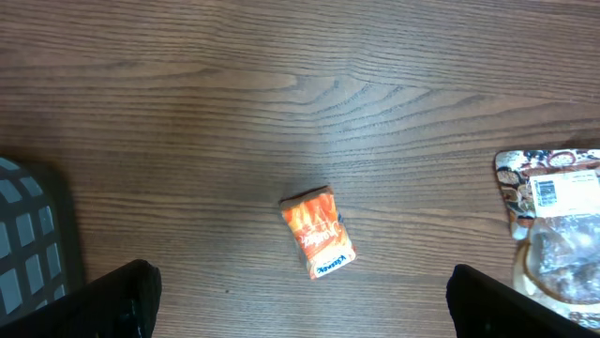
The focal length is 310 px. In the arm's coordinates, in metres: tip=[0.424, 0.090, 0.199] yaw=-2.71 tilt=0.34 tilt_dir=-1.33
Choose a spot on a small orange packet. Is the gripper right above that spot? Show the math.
Small orange packet: pixel (309, 210)
Where the gripper would land: (285, 178)
Offset right in the image ≈ 0.022 m
Offset up in the image ≈ -0.024 m
Image right, in the arm's axes = (cos(yaw), sin(yaw)) = (cos(-2.71), sin(-2.71)) = (-0.908, -0.418)
Image up, in the arm's axes = (-sin(yaw), cos(yaw)) = (0.418, -0.908)
Move = offset right × image right + offset up × image up = 0.022 × (-0.908, -0.418) + (-0.024) × (0.418, -0.908) = (-0.030, 0.013) m
Goal = tip + move = (0.424, 0.090) + (-0.030, 0.013) = (0.394, 0.103) m
Distance to move = √((-0.030)² + 0.013²) = 0.033 m
Lined up (within 0.02 m)? 0.033 ≥ 0.02, so no
